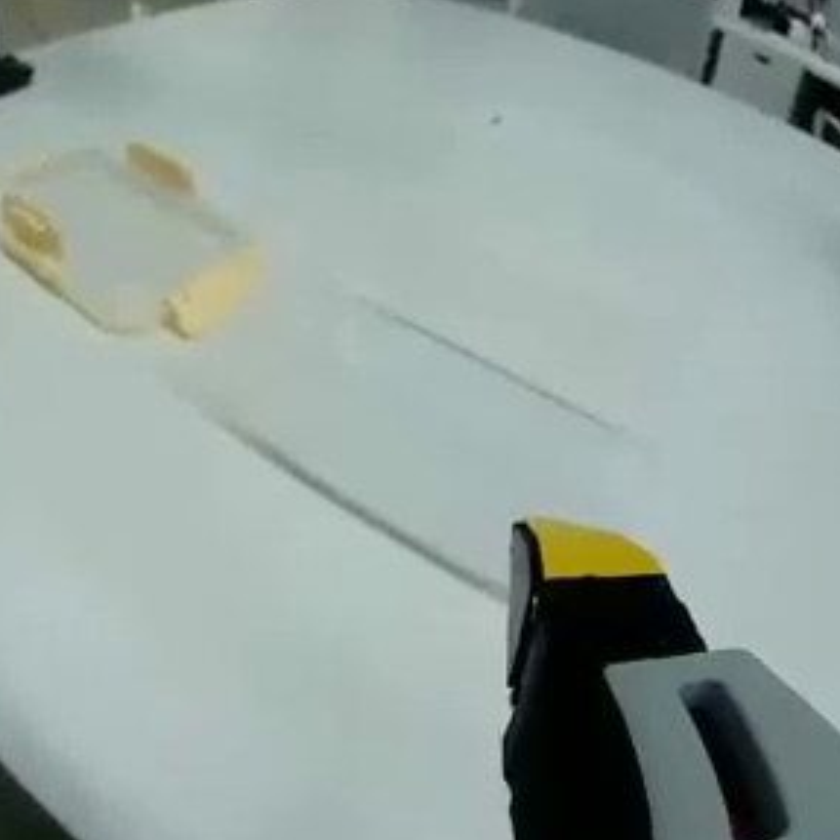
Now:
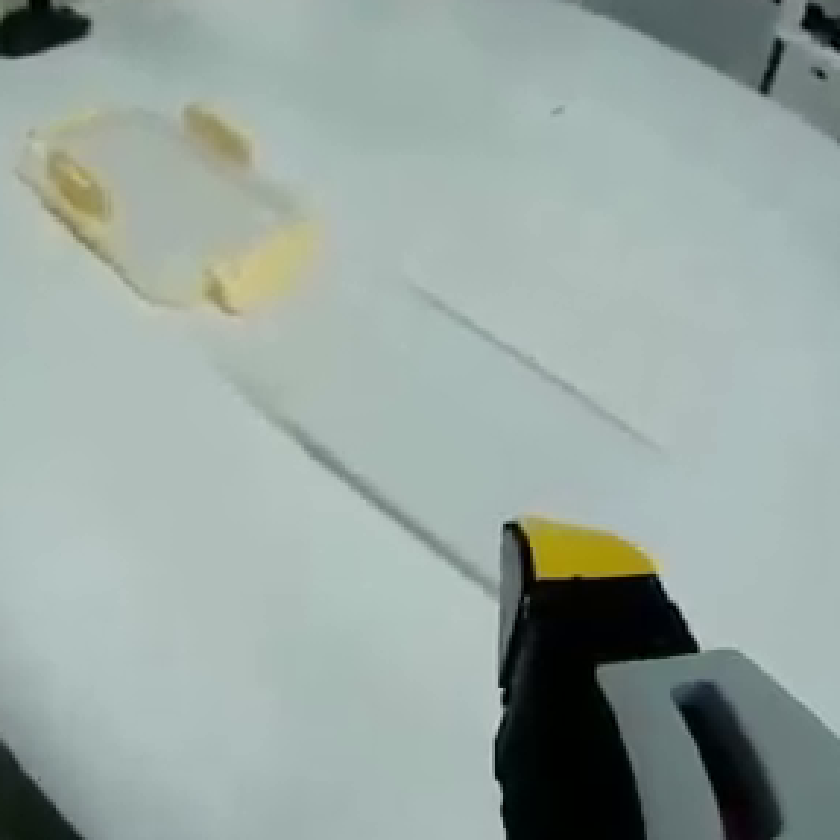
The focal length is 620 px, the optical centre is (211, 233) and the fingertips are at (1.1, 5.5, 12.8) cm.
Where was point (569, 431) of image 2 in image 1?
[530, 425]
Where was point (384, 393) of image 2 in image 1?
[343, 403]
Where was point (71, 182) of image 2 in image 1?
[27, 226]
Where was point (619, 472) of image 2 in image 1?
[584, 460]
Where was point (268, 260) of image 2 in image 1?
[218, 284]
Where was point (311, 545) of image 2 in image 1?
[288, 553]
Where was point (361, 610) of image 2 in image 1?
[345, 613]
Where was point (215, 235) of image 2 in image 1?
[166, 266]
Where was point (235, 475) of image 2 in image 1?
[204, 490]
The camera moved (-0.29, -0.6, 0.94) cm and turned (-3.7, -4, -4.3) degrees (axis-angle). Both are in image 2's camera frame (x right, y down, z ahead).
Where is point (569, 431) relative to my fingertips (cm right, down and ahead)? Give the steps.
Match in image 1: (530, 425)
Lens distortion: too large to triangulate
Estimated depth ≈ 22.9 cm
Right of the camera ≈ 15.7 cm
Down from the camera ≈ 8.7 cm
Offset = (right, down, depth) − fingertips = (15.7, 8.7, 22.9) − (1.1, 5.5, 12.8) = (14.6, 3.2, 10.1) cm
Between the fingers? no
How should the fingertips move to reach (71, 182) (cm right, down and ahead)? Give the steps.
Match in image 1: (27, 226)
Lens distortion: small
Without the rotation = (27, 226) rotated by (3.7, 4, 4.3) degrees = (75, 174)
Disparity in y = 174 − 182 = -8 px, too small to triangulate
Estimated depth ≈ 32.2 cm
Right of the camera = (x − centre x) × depth / focal length = (71 − 211) × 32.2 / 620 = -7.3 cm
Down from the camera = (y − centre y) × depth / focal length = (182 − 233) × 32.2 / 620 = -2.6 cm
Offset = (right, down, depth) − fingertips = (-7.3, -2.6, 32.2) − (1.1, 5.5, 12.8) = (-8.4, -8.1, 19.4) cm
Between the fingers? no
